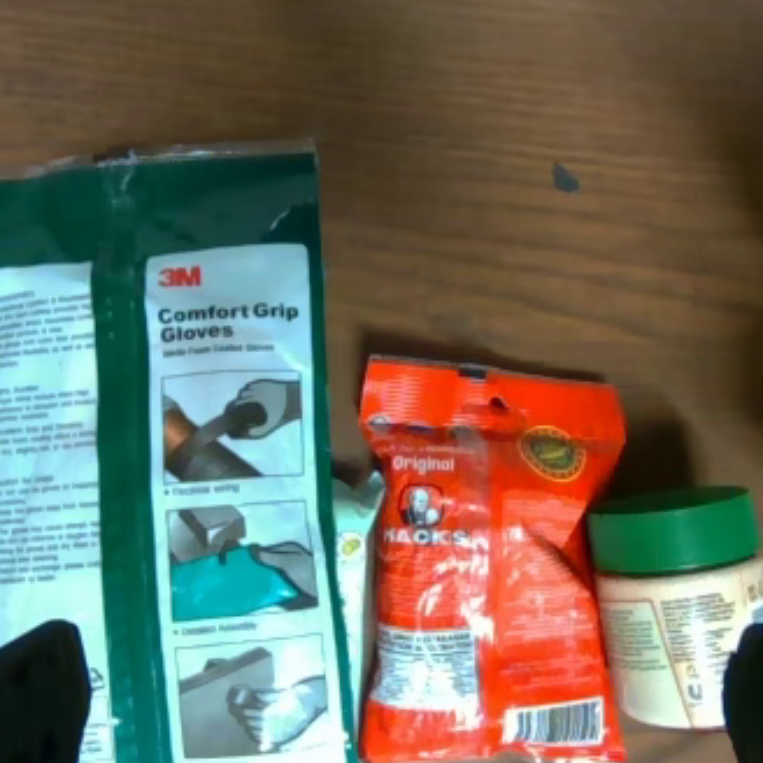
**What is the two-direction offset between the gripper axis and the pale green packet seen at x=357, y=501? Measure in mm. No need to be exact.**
17 to the left, 91 down

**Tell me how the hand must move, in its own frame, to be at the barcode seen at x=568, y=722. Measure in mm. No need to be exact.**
67 to the right, 174 down, 141 forward

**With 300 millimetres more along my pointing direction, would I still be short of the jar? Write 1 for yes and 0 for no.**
0

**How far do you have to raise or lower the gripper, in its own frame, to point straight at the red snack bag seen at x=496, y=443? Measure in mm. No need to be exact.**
77 down

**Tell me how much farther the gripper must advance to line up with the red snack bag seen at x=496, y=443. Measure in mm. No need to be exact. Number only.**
193

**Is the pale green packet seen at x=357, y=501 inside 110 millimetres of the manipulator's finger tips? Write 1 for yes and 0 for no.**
0

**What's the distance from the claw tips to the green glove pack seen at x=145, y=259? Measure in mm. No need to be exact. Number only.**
224

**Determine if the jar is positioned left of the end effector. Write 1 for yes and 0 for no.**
0

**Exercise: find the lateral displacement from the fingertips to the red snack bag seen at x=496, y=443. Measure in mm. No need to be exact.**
38 to the right

